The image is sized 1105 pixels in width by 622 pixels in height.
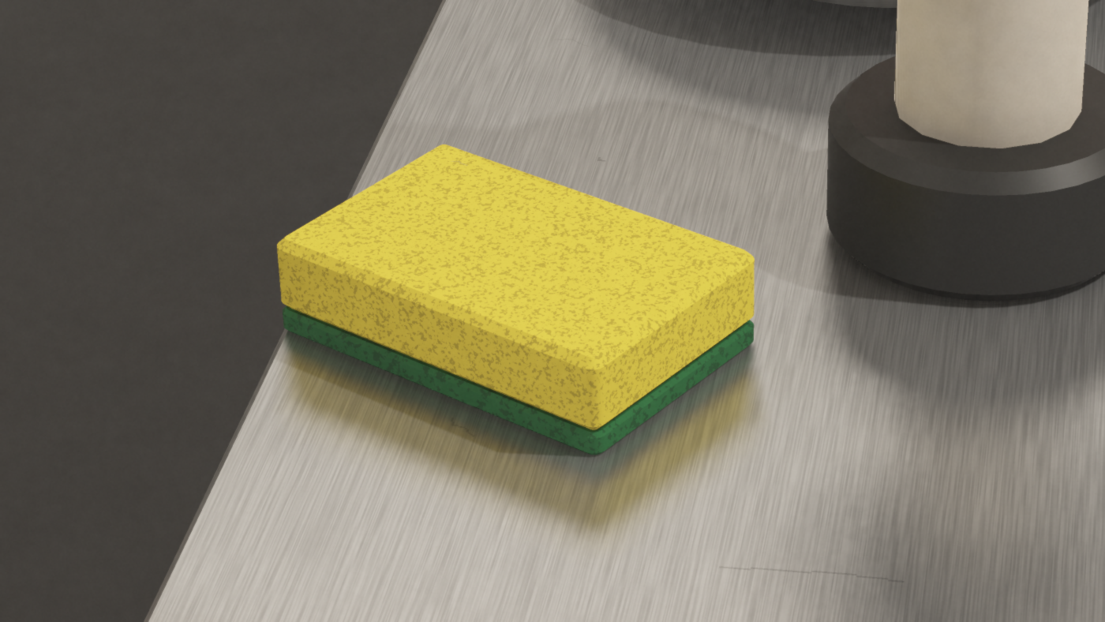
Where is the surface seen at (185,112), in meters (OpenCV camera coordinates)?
(-0.295, -0.159, 2.508)

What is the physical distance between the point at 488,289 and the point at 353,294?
0.034m

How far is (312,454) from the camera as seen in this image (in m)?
0.701

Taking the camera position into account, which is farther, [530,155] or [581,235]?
[530,155]

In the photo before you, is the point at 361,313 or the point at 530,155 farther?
the point at 530,155

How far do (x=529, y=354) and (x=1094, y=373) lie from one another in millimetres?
133

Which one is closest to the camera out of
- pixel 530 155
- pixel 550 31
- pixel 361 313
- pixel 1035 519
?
pixel 1035 519

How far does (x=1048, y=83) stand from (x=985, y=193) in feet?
0.102

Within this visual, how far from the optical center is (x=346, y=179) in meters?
2.403

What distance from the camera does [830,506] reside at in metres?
0.677

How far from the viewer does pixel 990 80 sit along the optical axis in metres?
0.734

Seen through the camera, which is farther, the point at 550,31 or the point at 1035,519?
the point at 550,31

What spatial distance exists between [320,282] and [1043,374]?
16.9 cm

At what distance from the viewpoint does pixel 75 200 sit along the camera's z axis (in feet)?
7.831

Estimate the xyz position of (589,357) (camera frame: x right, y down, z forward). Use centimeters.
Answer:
(0.8, 1.0, 68.6)

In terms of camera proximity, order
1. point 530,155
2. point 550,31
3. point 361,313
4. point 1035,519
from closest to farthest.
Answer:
point 1035,519, point 361,313, point 530,155, point 550,31

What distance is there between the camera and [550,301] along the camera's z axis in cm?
70.7

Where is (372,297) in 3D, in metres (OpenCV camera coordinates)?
(-0.042, -0.003, 0.721)

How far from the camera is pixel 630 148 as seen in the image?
823 mm

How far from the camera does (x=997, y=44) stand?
72.9 centimetres

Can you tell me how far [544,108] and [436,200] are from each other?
102 mm

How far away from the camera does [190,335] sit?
2210mm

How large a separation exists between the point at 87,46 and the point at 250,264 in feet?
1.344
